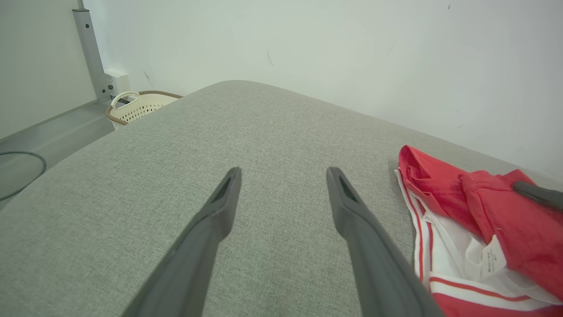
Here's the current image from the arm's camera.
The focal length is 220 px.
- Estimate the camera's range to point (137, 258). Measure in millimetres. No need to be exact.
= 160
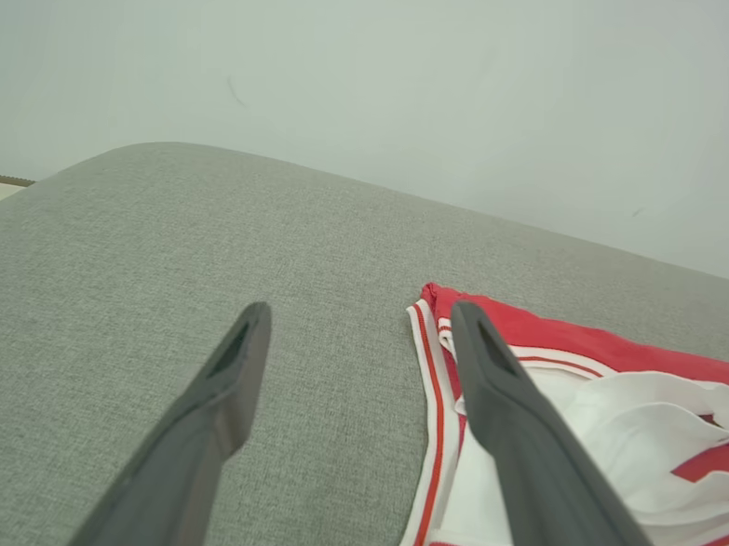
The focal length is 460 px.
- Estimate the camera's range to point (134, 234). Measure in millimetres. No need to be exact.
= 287
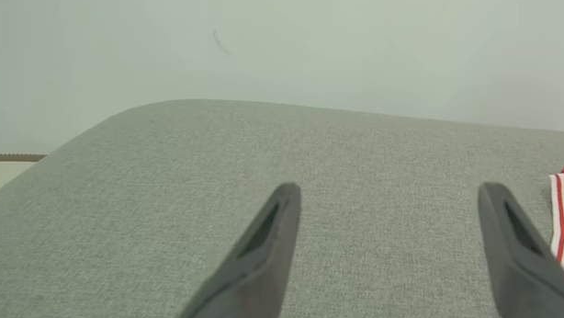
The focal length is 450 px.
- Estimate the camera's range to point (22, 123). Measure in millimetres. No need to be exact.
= 774
